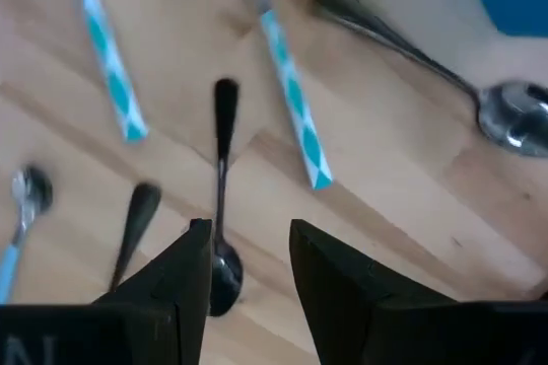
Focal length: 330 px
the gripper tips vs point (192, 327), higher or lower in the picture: higher
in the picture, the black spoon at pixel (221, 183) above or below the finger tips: above
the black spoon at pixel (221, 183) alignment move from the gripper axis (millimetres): left 15; down 29
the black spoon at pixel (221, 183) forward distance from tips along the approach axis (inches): 4.9
